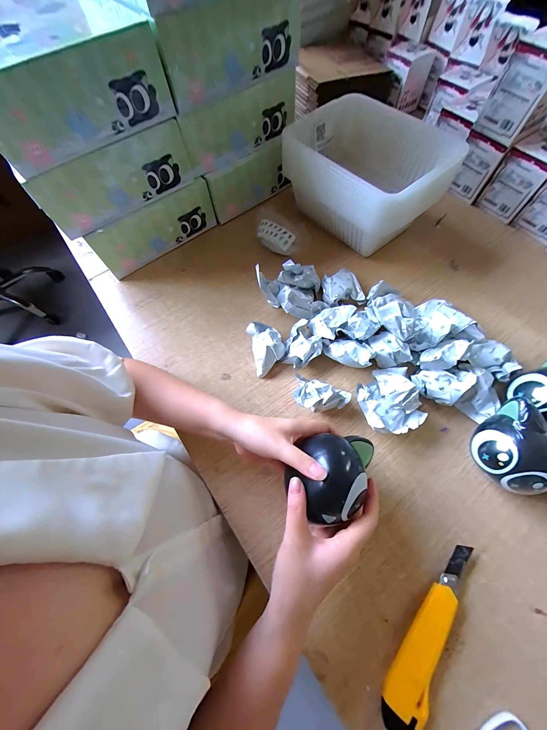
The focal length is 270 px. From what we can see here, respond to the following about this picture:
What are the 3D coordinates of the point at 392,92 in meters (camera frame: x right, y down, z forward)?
(0.309, -0.709, 0.694)

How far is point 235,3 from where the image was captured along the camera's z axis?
39.0 centimetres

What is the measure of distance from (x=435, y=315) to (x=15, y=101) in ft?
2.159

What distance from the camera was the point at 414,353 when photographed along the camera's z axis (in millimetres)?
427

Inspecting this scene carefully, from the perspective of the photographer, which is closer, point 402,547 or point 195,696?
point 195,696

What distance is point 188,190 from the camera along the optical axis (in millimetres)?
513

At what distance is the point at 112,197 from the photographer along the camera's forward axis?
45.2cm

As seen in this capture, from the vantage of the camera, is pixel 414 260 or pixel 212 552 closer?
pixel 212 552

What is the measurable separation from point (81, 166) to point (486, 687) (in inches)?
32.41

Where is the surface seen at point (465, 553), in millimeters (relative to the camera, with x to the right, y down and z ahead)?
(227, 223, 316)

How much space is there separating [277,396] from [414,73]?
88.6cm

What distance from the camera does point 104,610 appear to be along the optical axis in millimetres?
185

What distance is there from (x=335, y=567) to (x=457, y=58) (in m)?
1.057

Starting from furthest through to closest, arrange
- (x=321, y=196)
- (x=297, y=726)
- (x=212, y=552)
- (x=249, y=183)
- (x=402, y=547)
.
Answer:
(x=297, y=726)
(x=249, y=183)
(x=321, y=196)
(x=402, y=547)
(x=212, y=552)

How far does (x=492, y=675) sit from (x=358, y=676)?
14.0 centimetres

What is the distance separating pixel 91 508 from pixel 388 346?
400mm

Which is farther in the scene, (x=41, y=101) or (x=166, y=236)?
(x=166, y=236)

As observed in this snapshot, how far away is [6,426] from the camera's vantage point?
0.189 meters

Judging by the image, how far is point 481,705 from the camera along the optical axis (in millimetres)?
271

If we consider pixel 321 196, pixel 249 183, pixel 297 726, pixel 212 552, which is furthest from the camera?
pixel 297 726

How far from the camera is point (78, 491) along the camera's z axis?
19.4cm

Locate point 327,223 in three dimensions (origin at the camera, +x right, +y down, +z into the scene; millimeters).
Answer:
(110, -289, 547)

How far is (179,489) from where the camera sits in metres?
0.284
